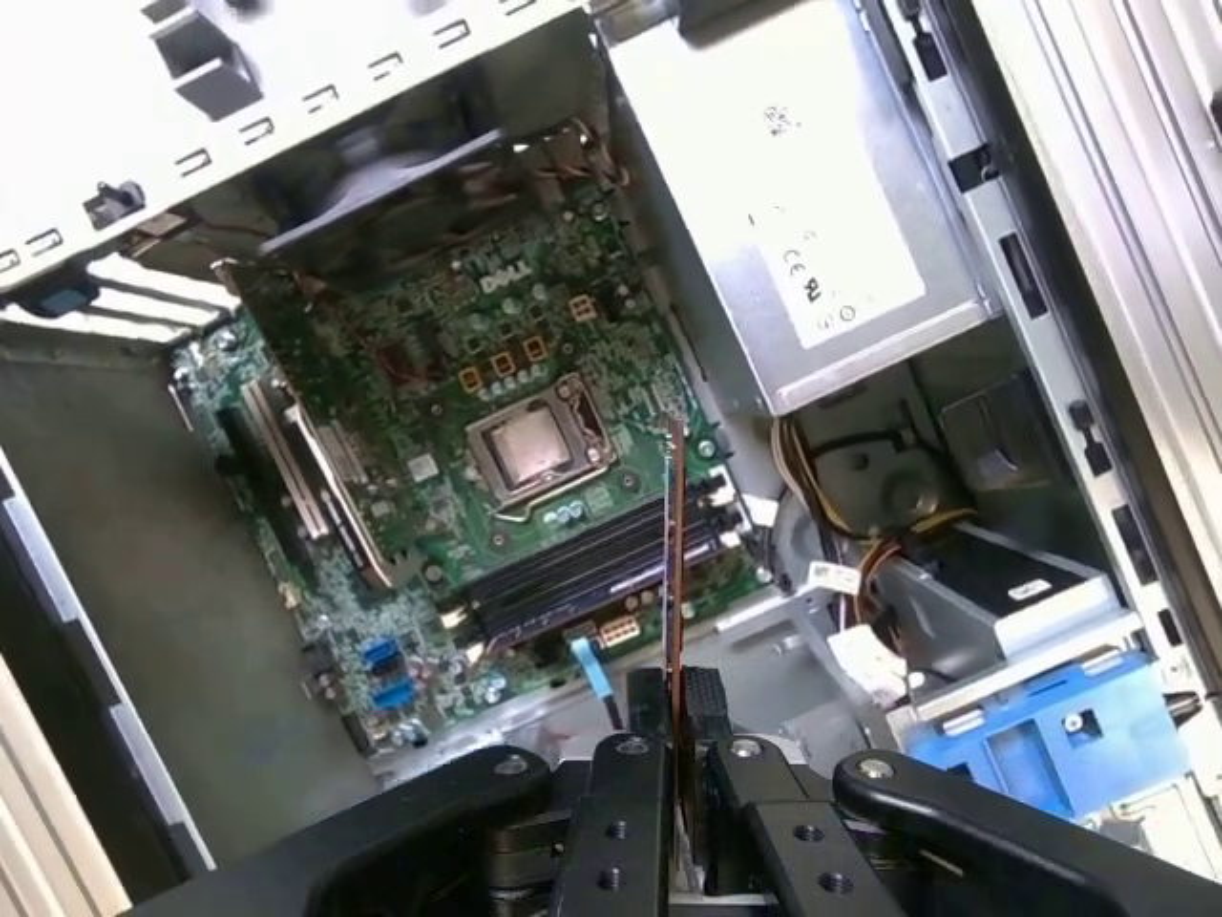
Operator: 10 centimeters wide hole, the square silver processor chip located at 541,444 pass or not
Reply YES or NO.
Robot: YES.
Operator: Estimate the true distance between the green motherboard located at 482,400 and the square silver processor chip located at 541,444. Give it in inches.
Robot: Around 1.5 inches, point to point.
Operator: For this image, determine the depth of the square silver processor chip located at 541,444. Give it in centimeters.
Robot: Somewhere near 38.6 centimeters.
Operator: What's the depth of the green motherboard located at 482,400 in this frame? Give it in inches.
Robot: Around 15.1 inches.
